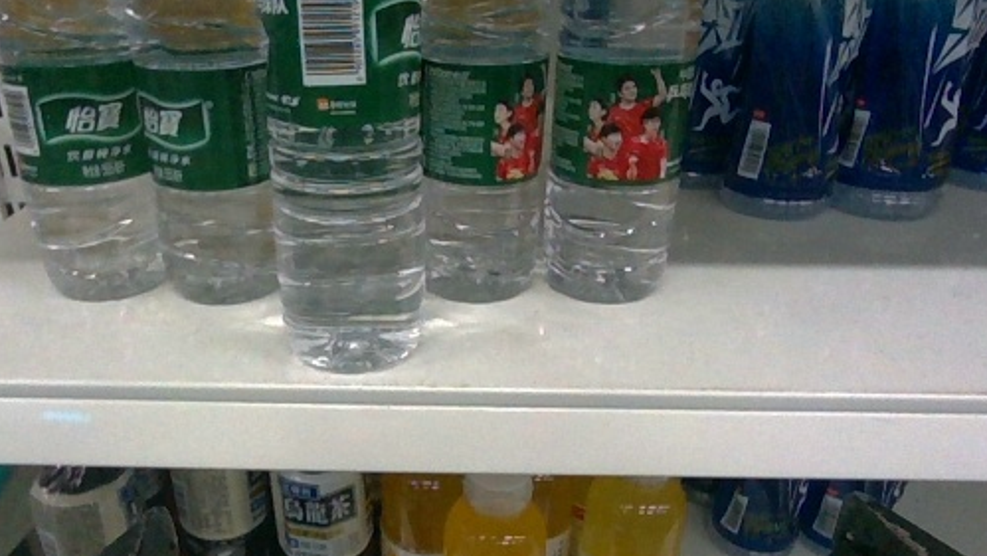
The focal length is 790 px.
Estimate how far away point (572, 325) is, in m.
0.384
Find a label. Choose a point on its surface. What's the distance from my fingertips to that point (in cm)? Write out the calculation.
Where the fingertips would meet: at (495, 530), depth ≈ 10.1 cm
Label: at (70, 113), depth ≈ 35.9 cm
Forward = object depth - fingertip depth = 35.9 - 10.1 = 25.8 cm
Right of the fingertips ≈ -17.2 cm
Down from the fingertips ≈ -13.2 cm
Distance = sqrt(forward^2 + right^2 + down^2) = sqrt(25.8^2 + (-17.2)^2 + (-13.2)^2) = 33.7 cm
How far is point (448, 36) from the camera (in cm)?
34.4
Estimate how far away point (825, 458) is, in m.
0.331
